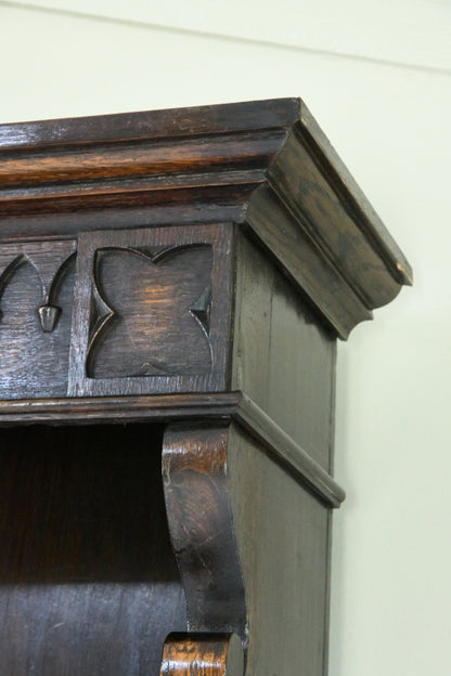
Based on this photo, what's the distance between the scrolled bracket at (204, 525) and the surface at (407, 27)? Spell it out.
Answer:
eighty-seven centimetres
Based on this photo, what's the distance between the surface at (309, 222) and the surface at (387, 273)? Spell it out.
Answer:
eighteen centimetres
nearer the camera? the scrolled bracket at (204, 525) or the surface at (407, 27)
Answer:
the scrolled bracket at (204, 525)
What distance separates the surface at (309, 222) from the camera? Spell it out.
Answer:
one hundred seventy-nine centimetres
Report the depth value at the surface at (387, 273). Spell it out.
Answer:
one hundred ninety-four centimetres
